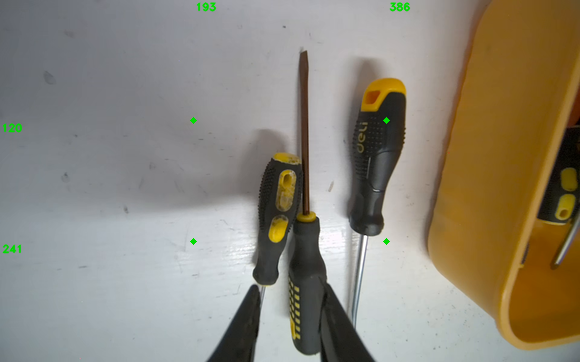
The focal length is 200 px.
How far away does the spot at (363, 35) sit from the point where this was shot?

13.2 cm.

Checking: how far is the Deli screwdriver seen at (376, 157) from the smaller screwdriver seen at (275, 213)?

6.9 cm.

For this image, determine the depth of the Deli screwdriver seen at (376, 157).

12.4 cm.

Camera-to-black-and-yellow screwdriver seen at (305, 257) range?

13.4 cm.

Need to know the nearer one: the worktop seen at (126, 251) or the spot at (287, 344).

The worktop seen at (126, 251).

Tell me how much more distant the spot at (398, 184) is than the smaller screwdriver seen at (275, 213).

4.3 cm.

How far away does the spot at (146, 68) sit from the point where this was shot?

11.0 cm.

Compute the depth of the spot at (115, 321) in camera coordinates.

13.3 cm.

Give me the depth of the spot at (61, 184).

11.2 cm.

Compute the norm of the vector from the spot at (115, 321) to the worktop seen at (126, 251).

4.8 cm.

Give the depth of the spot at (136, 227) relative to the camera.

12.4 cm.

